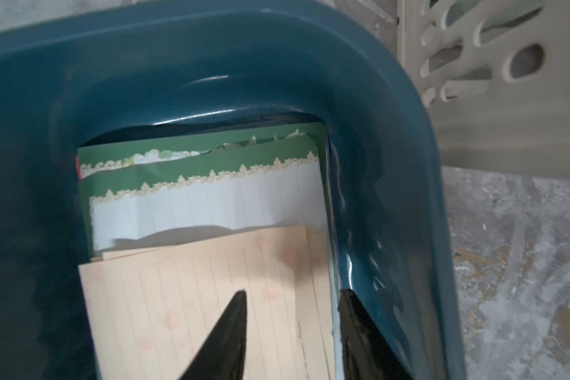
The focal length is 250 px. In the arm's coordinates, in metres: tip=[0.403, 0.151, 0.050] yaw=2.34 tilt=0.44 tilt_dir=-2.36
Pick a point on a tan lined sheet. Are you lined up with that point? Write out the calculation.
Tan lined sheet: at (158, 297)
Spot straight below the gripper: (298, 285)
Offset right in the picture ≈ -0.061 m
Offset up in the picture ≈ -0.004 m
Picture right, in the arm's axes = (cos(yaw), sin(yaw)) = (cos(2.34), sin(2.34)) = (-0.696, 0.718)
Picture up, in the arm's axes = (-sin(yaw), cos(yaw)) = (-0.718, -0.696)
Move = offset right × picture right + offset up × picture up = -0.061 × (-0.696, 0.718) + (-0.004) × (-0.718, -0.696) = (0.045, -0.041) m
Goal = tip + move = (0.403, 0.151) + (0.045, -0.041) = (0.448, 0.110) m
Distance to move = √(0.045² + (-0.041)²) = 0.061 m
Lined up (within 0.02 m)? 0.061 ≥ 0.02, so no
